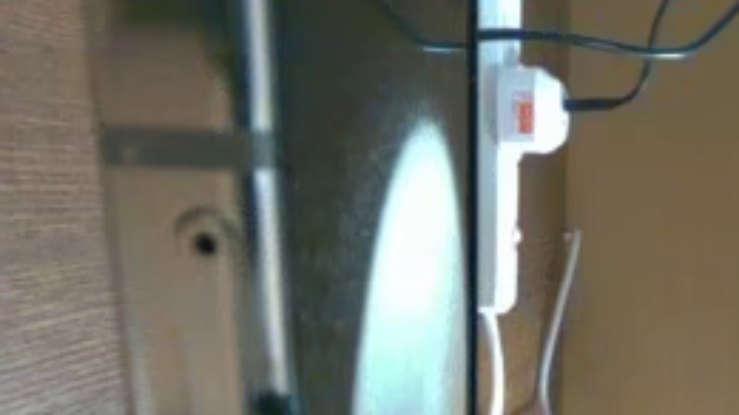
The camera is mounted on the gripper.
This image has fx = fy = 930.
distance camera pixel (700, 410)
Report lengths in inches. Close to 33.4 inches.
Which is the far one, pixel (717, 291) or pixel (18, 211)? I'd go with pixel (717, 291).
what depth is pixel (595, 4) at
Report lengths in inches. Somewhere near 34.6 inches.
